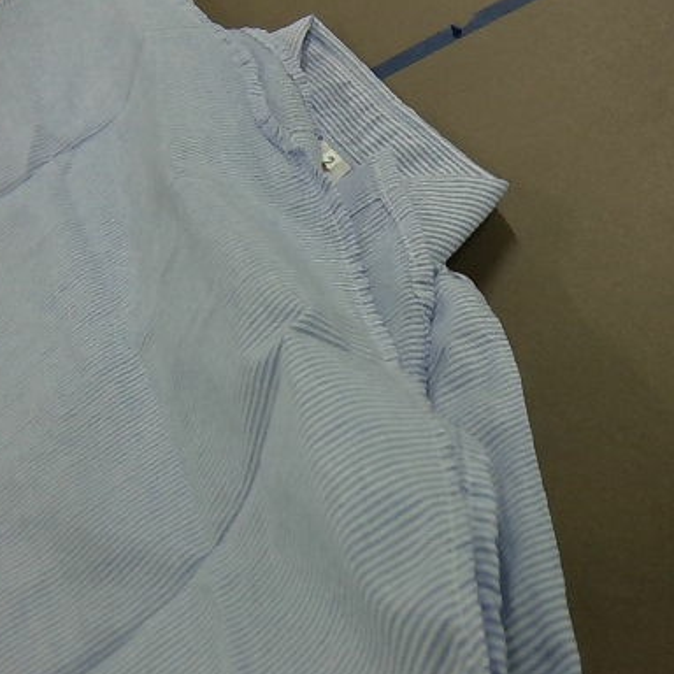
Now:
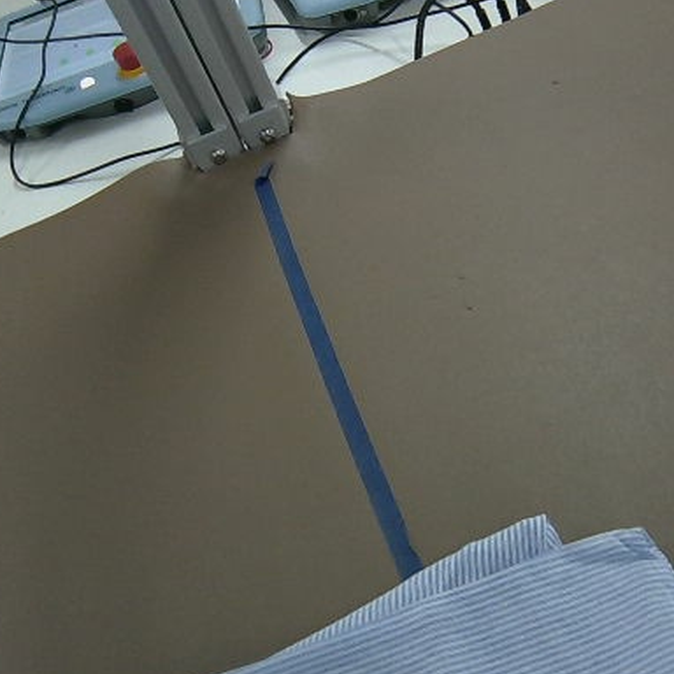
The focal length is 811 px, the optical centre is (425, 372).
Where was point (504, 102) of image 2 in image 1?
out of view
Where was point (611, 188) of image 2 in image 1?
out of view
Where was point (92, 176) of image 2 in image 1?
out of view
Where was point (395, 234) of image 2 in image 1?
out of view
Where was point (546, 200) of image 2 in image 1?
out of view
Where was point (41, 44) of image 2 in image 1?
out of view
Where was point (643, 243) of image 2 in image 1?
out of view
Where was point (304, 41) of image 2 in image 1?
out of view
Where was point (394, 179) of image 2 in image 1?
out of view
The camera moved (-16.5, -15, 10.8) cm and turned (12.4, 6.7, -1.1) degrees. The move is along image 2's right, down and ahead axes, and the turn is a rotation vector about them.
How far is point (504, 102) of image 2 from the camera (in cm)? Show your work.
In image 1: out of view, so can't triangulate
Depth ≈ 48.4 cm
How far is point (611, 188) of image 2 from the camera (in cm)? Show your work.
In image 1: out of view, so can't triangulate
Depth ≈ 42.2 cm
